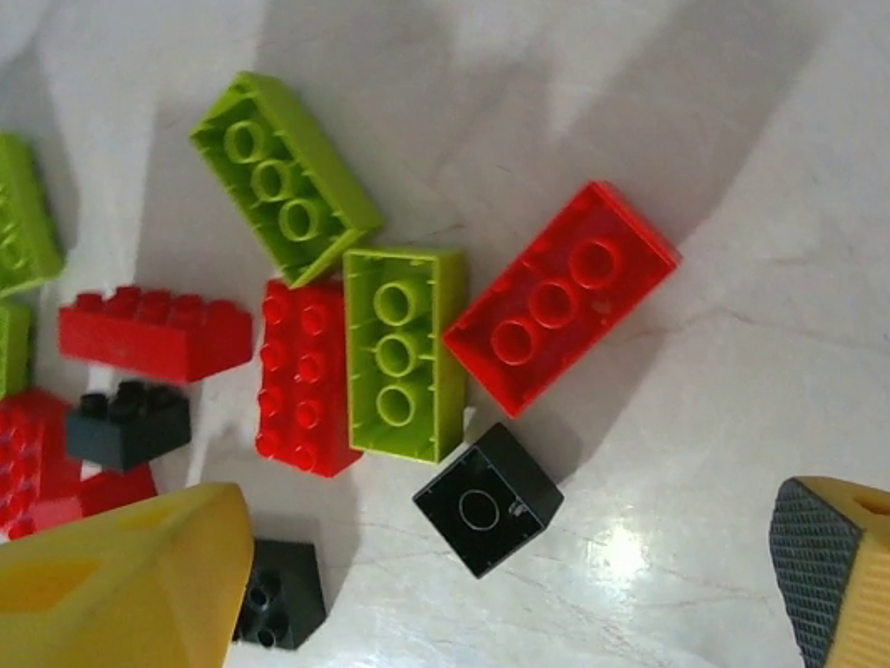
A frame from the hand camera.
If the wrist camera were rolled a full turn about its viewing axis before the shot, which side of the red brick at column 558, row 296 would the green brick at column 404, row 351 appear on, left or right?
left
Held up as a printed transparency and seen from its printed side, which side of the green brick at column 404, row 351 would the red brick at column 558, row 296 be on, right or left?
right
